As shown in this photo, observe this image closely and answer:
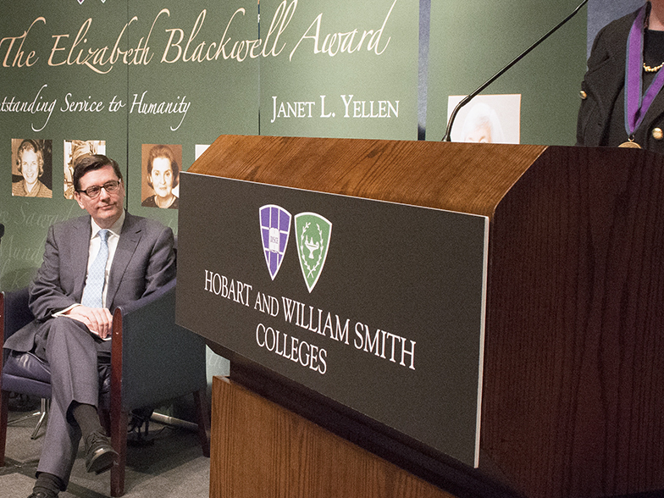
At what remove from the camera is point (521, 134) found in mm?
2997

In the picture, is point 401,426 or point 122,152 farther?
point 122,152

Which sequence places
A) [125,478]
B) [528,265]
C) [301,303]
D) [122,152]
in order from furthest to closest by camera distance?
[122,152]
[125,478]
[301,303]
[528,265]

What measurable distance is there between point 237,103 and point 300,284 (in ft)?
9.21

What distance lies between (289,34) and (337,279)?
9.01ft

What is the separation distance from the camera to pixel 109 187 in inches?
149

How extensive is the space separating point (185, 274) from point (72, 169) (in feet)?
9.54

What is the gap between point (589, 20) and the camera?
3.45m

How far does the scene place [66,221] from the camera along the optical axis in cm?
390

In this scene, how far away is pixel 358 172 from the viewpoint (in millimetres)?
1182

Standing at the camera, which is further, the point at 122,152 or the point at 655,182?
the point at 122,152

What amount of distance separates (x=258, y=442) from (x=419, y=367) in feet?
1.66

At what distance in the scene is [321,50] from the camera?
12.1ft

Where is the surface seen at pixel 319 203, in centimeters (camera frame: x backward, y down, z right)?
(-121, -5, -2)

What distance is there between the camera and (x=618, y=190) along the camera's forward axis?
955 mm

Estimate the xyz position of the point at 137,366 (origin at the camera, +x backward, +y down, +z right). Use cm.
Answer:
(-353, 40, -66)

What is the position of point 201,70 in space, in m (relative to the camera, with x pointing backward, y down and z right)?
(-4.08, -0.71, -0.52)

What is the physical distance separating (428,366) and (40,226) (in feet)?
12.8

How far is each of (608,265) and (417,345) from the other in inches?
7.5

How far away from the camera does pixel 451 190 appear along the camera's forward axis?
0.99 metres

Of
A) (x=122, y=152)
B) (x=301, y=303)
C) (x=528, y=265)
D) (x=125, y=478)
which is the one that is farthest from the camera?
(x=122, y=152)

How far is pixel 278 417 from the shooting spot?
1419 mm

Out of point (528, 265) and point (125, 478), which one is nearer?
point (528, 265)
